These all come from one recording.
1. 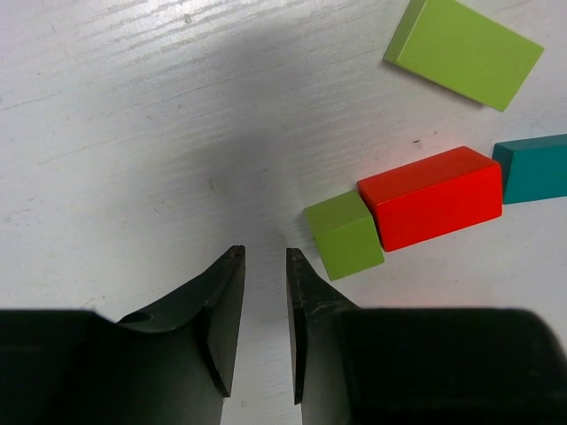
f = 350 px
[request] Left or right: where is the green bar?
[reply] Right.
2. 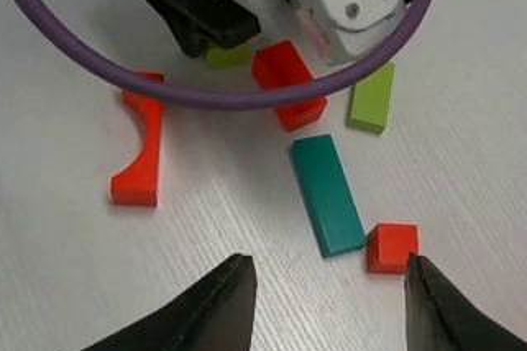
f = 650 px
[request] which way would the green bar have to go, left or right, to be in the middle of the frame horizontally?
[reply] Left.
